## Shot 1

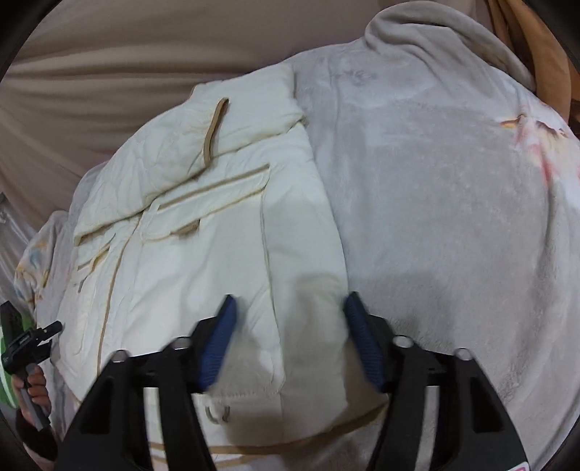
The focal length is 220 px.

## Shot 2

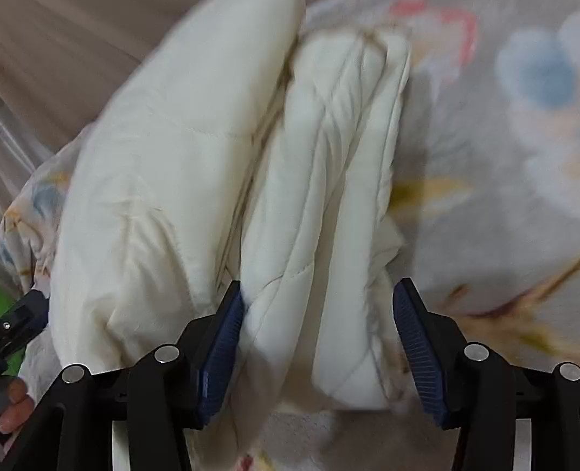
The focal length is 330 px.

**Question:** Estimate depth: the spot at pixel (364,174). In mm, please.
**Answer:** About 123 millimetres

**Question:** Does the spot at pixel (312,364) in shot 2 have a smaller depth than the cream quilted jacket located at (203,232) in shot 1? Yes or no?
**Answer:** Yes

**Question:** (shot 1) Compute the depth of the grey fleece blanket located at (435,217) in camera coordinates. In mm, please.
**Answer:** About 129 millimetres

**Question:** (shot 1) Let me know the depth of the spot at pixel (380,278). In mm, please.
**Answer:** About 123 millimetres

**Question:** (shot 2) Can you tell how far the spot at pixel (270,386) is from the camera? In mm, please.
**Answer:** About 103 millimetres

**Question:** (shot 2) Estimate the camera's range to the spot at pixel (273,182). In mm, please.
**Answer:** About 113 millimetres

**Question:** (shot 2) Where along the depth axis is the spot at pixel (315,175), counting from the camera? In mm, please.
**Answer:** About 112 millimetres

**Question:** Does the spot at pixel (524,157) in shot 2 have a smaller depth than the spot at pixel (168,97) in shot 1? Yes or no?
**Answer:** Yes

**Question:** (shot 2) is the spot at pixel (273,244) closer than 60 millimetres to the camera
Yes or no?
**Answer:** No

